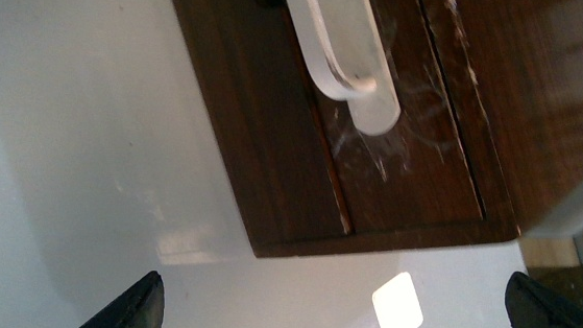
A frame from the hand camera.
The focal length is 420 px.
[request] Lateral shift needed to align the end effector with the handle near (371, 98)?
A. right by 28 millimeters B. left by 28 millimeters
[reply] A. right by 28 millimeters
[request] how far away is the handle near (371, 98) from the camera in this shot
A. 385 millimeters B. 205 millimeters
[reply] B. 205 millimeters
